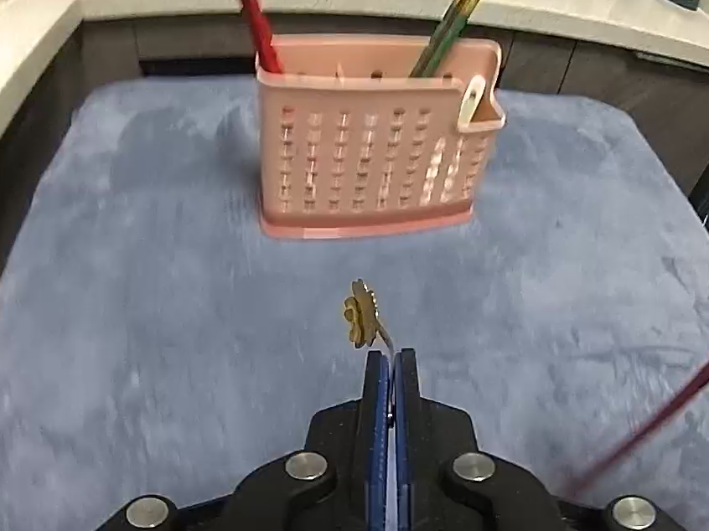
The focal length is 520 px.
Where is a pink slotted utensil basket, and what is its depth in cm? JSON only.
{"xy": [364, 149], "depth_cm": 36.4}
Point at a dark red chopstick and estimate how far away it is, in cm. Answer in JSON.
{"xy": [578, 482], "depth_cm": 30.2}
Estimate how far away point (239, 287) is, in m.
0.37
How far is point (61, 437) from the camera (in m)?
0.27
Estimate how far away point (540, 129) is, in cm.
58.1
